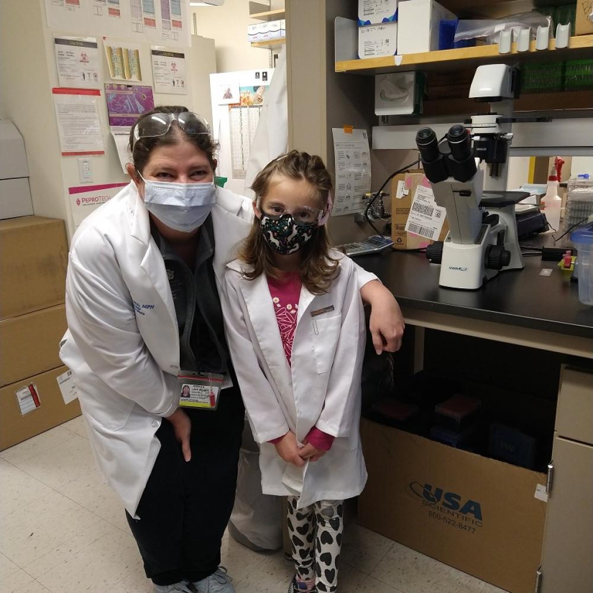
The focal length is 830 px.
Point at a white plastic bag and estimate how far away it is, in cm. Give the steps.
Position in the image: (501, 26)
Edge pixels: (455, 34), (551, 19)
Size in pixels = √((551 − 455)² + (34 − 19)²) = 97 px
Actual size ≈ 24.8 cm
Distance from the camera = focal length × actual size ÷ size in pixels = 830 × 24.8 ÷ 97 = 212.2 cm
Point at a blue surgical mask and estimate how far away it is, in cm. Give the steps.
Position in the image: (179, 203)
Edge pixels: (144, 197), (211, 207)
Size in pixels = √((211 − 144)² + (207 − 197)²) = 68 px
Actual size ≈ 15.4 cm
Distance from the camera = focal length × actual size ÷ size in pixels = 830 × 15.4 ÷ 68 = 188.0 cm
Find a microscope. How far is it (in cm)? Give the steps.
Position in the image: (475, 187)
Edge pixels: (469, 288), (484, 66)
Size in pixels = √((484 − 469)² + (288 − 66)²) = 223 px
Actual size ≈ 53.5 cm
Distance from the camera = focal length × actual size ÷ size in pixels = 830 × 53.5 ÷ 223 = 199.1 cm
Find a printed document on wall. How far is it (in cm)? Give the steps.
Position in the image: (350, 170)
Edge pixels: (349, 213), (353, 130)
Size in pixels = √((353 − 349)² + (213 − 130)²) = 83 px
Actual size ≈ 23.8 cm
Distance from the camera = focal length × actual size ÷ size in pixels = 830 × 23.8 ÷ 83 = 238.0 cm
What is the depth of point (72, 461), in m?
2.754
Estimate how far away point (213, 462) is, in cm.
207.0
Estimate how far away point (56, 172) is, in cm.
288.6
